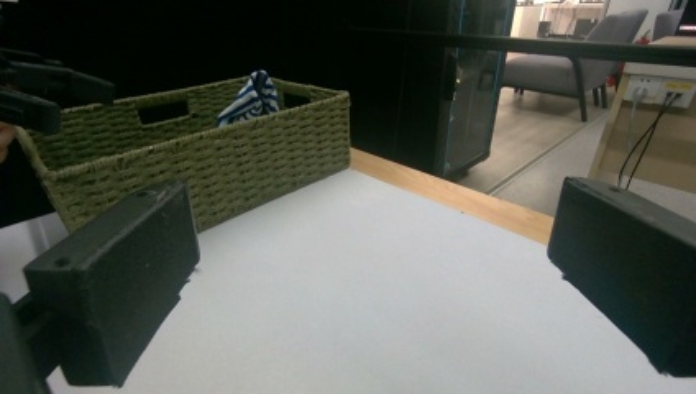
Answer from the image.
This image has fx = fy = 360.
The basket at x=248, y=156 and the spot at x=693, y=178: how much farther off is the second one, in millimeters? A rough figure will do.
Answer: 717
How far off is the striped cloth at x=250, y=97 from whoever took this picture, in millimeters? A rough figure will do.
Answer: 544
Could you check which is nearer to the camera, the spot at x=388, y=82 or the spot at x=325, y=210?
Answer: spot at x=325, y=210
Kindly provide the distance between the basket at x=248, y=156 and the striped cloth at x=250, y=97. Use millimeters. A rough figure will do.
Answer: 144
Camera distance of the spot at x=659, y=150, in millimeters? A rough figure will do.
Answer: 1198
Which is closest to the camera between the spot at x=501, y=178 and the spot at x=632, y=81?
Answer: spot at x=632, y=81
